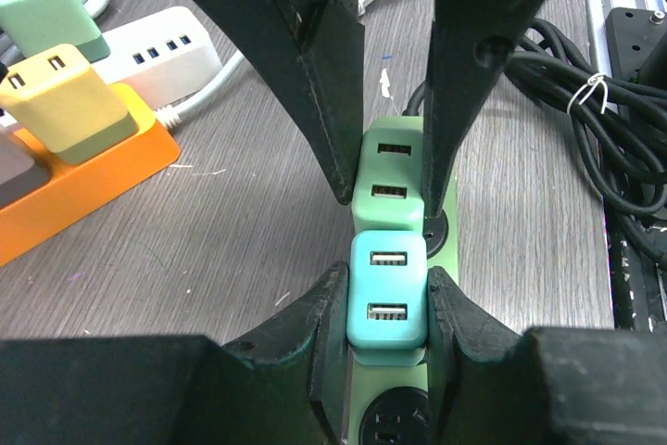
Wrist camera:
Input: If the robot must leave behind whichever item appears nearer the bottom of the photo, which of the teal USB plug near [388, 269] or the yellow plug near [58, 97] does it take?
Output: the yellow plug
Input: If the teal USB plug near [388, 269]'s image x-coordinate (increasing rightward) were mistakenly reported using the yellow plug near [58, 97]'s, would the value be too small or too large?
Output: too small
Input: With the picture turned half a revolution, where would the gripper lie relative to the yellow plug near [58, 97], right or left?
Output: left
